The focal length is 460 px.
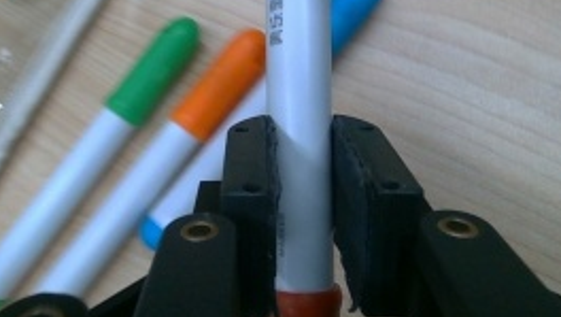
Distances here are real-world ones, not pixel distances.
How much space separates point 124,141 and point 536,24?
0.164 metres

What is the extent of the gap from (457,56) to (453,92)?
0.015 metres

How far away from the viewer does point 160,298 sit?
0.057m

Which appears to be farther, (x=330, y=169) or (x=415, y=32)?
(x=415, y=32)

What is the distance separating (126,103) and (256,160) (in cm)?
10.5

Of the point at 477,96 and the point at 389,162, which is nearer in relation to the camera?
the point at 389,162

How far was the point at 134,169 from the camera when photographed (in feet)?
0.565

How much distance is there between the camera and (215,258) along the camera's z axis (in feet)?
0.213

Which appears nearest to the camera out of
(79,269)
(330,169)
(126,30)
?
(330,169)

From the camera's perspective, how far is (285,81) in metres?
0.103

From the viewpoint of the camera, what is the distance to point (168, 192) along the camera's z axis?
17.1 centimetres

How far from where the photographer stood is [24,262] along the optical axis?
0.563 ft

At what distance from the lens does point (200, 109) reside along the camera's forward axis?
6.79 inches

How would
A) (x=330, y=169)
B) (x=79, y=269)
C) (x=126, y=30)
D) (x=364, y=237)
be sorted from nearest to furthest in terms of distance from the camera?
(x=364, y=237)
(x=330, y=169)
(x=79, y=269)
(x=126, y=30)

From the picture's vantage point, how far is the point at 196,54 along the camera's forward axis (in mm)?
188

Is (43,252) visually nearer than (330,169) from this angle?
No

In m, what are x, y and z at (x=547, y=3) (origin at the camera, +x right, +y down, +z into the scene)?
(0.102, -0.060, 0.176)

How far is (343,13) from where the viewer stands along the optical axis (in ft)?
0.564

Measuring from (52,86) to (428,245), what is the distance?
0.174 m

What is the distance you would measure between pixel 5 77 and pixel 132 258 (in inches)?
3.89

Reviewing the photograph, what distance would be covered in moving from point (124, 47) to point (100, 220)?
2.88 inches

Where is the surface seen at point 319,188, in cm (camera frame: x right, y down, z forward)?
(0.8, 0.6, 9.7)

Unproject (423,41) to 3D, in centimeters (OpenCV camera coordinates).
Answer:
(5.6, -4.6, 17.9)
